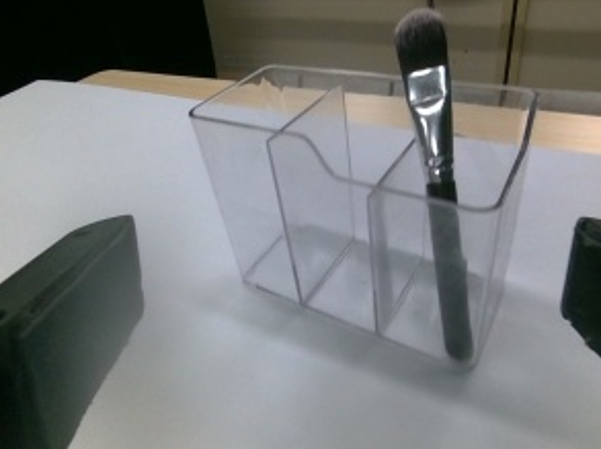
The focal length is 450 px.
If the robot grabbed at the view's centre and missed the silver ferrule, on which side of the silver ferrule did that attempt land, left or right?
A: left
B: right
A

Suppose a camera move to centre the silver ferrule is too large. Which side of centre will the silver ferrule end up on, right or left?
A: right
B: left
B

